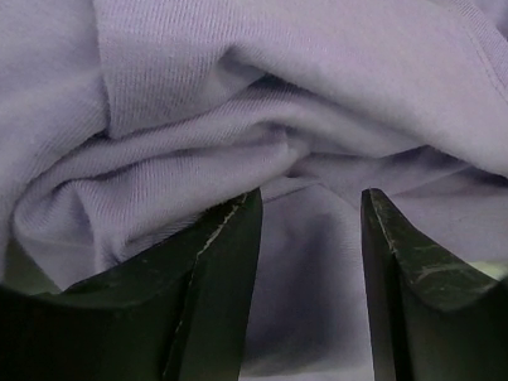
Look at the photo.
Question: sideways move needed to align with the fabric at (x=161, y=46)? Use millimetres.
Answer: left 26

